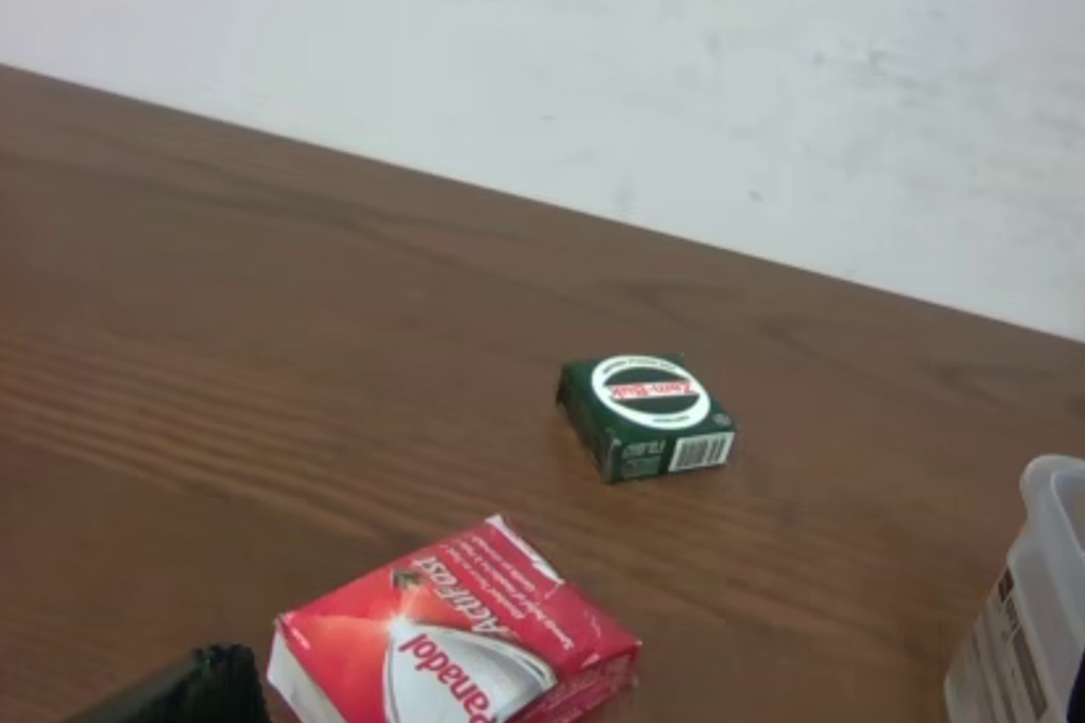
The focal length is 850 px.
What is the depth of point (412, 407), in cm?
39.0
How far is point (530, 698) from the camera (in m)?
0.237
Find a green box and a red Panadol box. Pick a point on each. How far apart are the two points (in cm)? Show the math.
Green box: at (651, 420), depth ≈ 37.5 cm
Red Panadol box: at (452, 656), depth ≈ 24.1 cm
Offset in the image plane ≈ 8.4 cm
Depth offset = 37.5 − 24.1 = 13.4 cm
Straight-line distance = √(offset in the image plane² + depth offset²) = √(8.4² + 13.4²) = 15.8 cm
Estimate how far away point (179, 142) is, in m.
0.570
